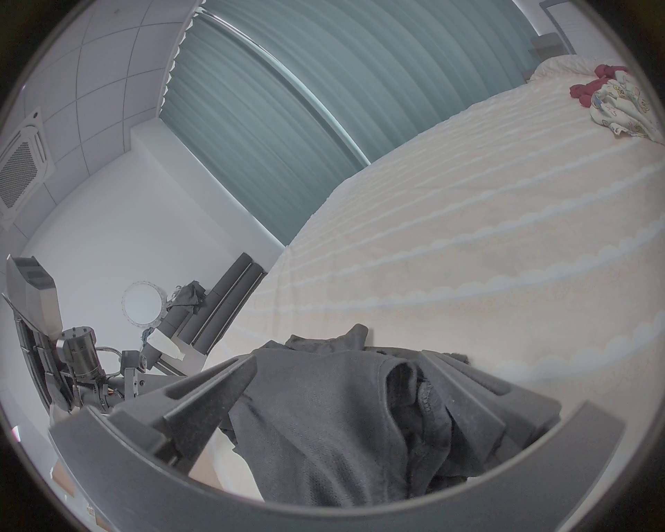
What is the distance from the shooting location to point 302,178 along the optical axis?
1646mm

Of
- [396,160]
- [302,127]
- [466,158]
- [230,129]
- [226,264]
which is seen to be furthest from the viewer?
[226,264]

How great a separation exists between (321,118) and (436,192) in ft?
4.564

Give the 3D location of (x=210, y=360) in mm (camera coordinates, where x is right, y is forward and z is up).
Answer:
(-394, 474, -306)

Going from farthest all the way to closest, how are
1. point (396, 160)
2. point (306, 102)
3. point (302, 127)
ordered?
point (302, 127) > point (306, 102) > point (396, 160)

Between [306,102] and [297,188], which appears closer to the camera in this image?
[306,102]

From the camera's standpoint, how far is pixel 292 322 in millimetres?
318

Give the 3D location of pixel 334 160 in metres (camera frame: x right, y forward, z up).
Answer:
(0.026, 1.416, 0.914)

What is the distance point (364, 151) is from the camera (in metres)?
1.268

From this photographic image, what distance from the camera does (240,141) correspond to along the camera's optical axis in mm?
1495

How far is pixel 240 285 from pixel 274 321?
1.741 m

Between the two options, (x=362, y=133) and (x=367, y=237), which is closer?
(x=367, y=237)

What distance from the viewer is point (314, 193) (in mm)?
1730

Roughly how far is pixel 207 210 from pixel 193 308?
1119 mm

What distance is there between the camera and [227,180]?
1.895 metres

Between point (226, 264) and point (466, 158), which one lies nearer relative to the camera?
point (466, 158)

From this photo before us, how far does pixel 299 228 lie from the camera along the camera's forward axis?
2127 millimetres

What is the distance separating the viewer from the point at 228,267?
192.8cm

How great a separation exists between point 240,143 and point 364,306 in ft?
6.879

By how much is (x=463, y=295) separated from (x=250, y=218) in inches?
95.25

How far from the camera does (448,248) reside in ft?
0.633

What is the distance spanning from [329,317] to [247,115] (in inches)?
77.75

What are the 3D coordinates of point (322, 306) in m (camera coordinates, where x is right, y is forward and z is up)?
(-0.015, 0.293, -0.066)
